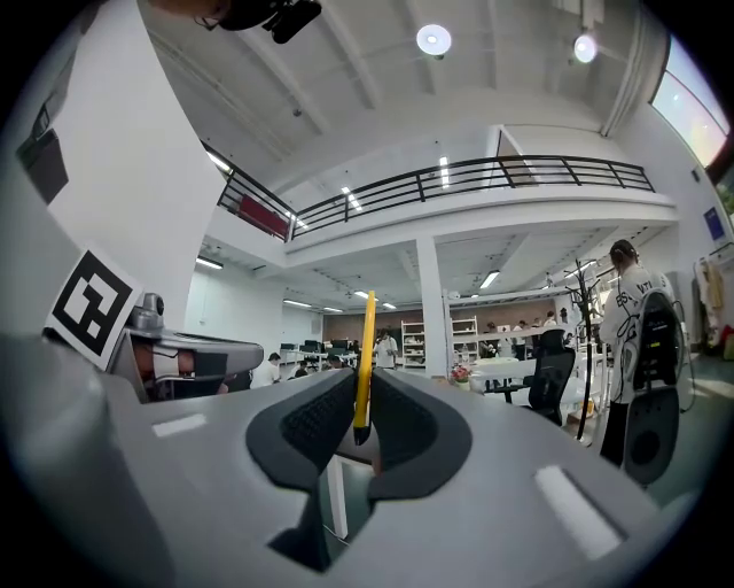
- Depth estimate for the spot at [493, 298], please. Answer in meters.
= 1.57
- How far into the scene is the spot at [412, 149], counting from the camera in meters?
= 3.80
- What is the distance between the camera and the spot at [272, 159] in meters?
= 3.54
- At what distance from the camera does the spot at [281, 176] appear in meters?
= 3.59
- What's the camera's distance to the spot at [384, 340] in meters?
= 3.36
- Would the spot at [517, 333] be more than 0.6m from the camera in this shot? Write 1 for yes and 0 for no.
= 1
